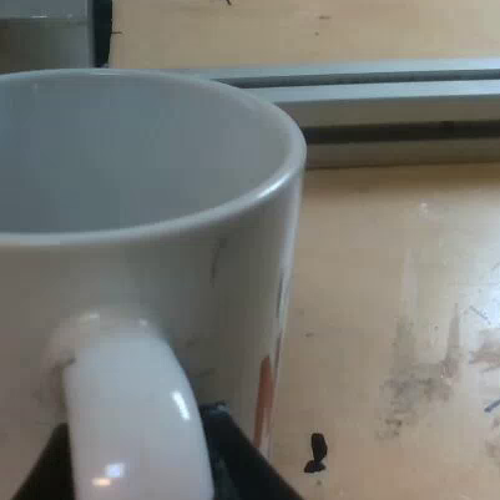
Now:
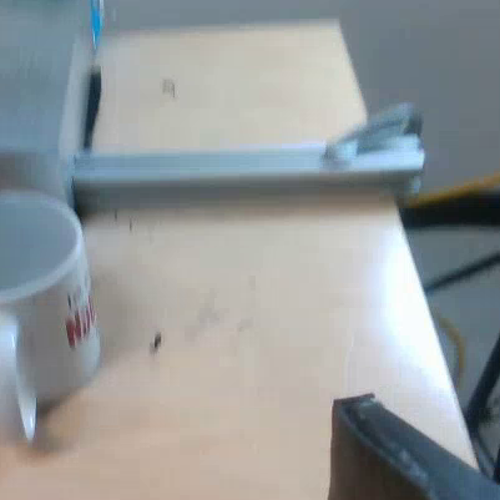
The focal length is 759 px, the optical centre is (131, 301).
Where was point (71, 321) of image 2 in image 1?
hidden
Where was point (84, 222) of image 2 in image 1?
hidden
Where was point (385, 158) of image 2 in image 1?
out of view
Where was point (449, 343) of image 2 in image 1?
hidden
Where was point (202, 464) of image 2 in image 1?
out of view
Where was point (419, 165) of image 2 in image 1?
out of view
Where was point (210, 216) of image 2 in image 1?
[349, 196]
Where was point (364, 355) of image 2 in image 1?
out of view
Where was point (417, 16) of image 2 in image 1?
hidden
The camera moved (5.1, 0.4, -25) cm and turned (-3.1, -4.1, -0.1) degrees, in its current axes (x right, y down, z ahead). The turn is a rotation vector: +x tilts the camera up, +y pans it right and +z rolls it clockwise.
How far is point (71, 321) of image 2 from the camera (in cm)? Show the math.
Match in image 1: hidden, so can't triangulate
Depth: about 39.3 cm
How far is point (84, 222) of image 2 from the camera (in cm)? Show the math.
Match in image 1: hidden, so can't triangulate
Depth: about 54.3 cm
